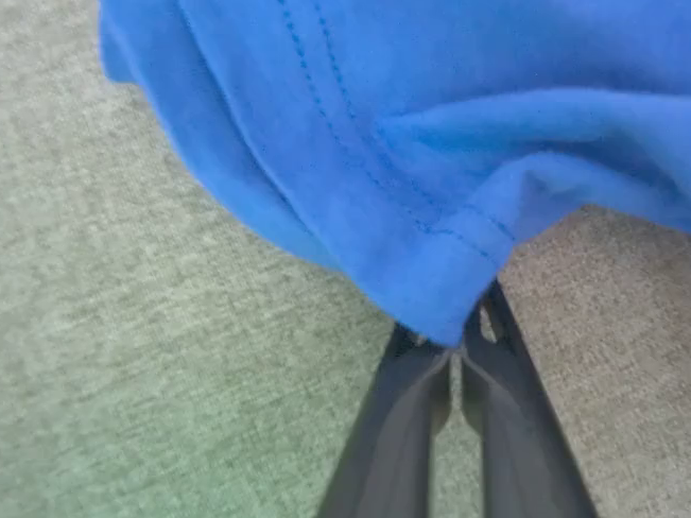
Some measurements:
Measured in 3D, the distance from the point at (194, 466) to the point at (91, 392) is 2.2 centimetres.
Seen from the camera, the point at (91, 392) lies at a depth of 10.7 centimetres.
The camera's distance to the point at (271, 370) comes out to 10.5 centimetres.
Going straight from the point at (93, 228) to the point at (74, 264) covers 0.7 centimetres.
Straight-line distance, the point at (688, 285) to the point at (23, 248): 13.0 centimetres.
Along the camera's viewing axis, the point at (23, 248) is 11.0 centimetres out.
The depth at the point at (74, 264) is 10.9 centimetres.
